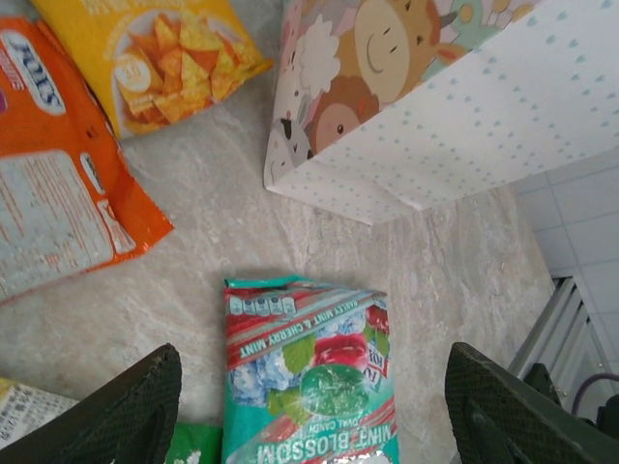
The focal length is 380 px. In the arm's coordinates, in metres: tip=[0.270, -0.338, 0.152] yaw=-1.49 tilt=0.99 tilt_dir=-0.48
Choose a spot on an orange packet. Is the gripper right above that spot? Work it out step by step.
Orange packet: pixel (75, 215)
Where the gripper would land: (146, 359)
Error right in the picture ~ -0.046 m
Error up in the picture ~ 0.067 m
Picture right, in the arm's axes = (cos(yaw), sin(yaw)) = (cos(-1.49), sin(-1.49)) = (0.081, -0.997)
Picture up, in the arm's axes = (-sin(yaw), cos(yaw)) = (0.997, 0.081)
Move = error right * picture right + error up * picture up = -0.046 * (0.081, -0.997) + 0.067 * (0.997, 0.081) = (0.063, 0.051) m
Goal = tip + move = (0.270, -0.338) + (0.063, 0.051) = (0.333, -0.287) m
Distance to move = sqrt(0.063**2 + 0.051**2) = 0.081 m
Lined up (within 0.02 m)? 0.081 >= 0.02, so no
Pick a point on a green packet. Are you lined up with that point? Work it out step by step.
Green packet: pixel (196, 442)
Where the gripper would land: (146, 359)
Error right in the picture ~ 0.026 m
Error up in the picture ~ -0.040 m
Picture right, in the arm's axes = (cos(yaw), sin(yaw)) = (cos(-1.49), sin(-1.49)) = (0.081, -0.997)
Picture up, in the arm's axes = (-sin(yaw), cos(yaw)) = (0.997, 0.081)
Move = error right * picture right + error up * picture up = 0.026 * (0.081, -0.997) + (-0.040) * (0.997, 0.081) = (-0.038, -0.029) m
Goal = tip + move = (0.270, -0.338) + (-0.038, -0.029) = (0.232, -0.367) m
Distance to move = sqrt((-0.038)**2 + (-0.029)**2) = 0.048 m
Lined up (within 0.02 m)? 0.048 >= 0.02, so no
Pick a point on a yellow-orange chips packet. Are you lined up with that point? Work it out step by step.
Yellow-orange chips packet: pixel (158, 60)
Where the gripper would land: (146, 359)
Error right in the picture ~ -0.020 m (as if seen from straight overhead; perspective puts the point's pixel right of the landing spot)
Error up in the picture ~ 0.170 m
Picture right, in the arm's axes = (cos(yaw), sin(yaw)) = (cos(-1.49), sin(-1.49)) = (0.081, -0.997)
Picture up, in the arm's axes = (-sin(yaw), cos(yaw)) = (0.997, 0.081)
Move = error right * picture right + error up * picture up = -0.020 * (0.081, -0.997) + 0.170 * (0.997, 0.081) = (0.168, 0.034) m
Goal = tip + move = (0.270, -0.338) + (0.168, 0.034) = (0.438, -0.304) m
Distance to move = sqrt(0.168**2 + 0.034**2) = 0.171 m
Lined up (within 0.02 m)? 0.171 >= 0.02, so no
